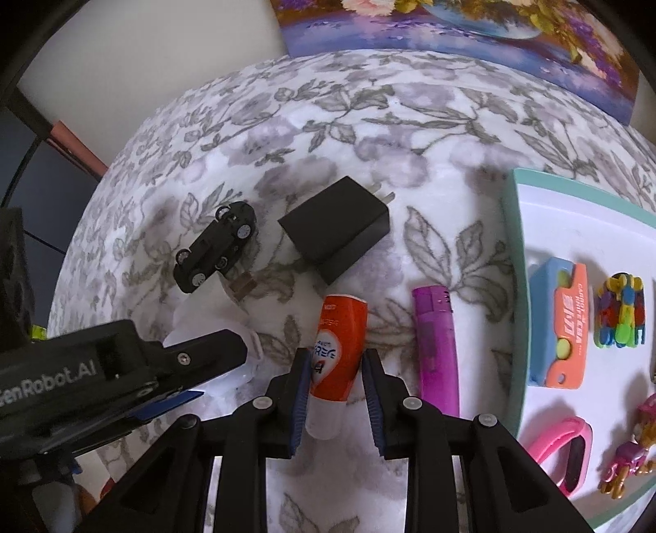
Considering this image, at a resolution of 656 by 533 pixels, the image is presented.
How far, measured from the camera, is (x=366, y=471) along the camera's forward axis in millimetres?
110

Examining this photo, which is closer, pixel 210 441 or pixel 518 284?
pixel 210 441

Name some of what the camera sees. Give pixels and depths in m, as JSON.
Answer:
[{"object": "teal-rimmed white tray", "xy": [513, 254], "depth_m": 0.114}, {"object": "purple lighter", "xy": [437, 345], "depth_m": 0.114}]

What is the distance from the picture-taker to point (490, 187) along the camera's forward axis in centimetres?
13.8

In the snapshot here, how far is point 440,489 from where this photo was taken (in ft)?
0.13

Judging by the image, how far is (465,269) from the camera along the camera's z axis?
12.9 centimetres

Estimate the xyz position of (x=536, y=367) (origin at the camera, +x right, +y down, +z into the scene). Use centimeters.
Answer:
(9.7, 3.7, 8.7)

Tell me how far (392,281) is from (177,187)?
0.796ft

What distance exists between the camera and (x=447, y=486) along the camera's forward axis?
0.04 m

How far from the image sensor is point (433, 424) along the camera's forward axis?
65 mm

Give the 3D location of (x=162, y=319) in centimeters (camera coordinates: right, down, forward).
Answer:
(-14.2, 2.5, 17.7)

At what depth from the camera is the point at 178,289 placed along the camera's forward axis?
0.18 metres

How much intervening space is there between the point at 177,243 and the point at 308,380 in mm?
181

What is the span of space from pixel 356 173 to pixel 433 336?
12.3cm

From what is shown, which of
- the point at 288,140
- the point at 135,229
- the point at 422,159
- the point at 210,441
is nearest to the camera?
the point at 210,441

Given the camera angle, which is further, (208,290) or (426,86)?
(426,86)

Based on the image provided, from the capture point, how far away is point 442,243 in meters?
0.14

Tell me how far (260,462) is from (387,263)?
0.12 m
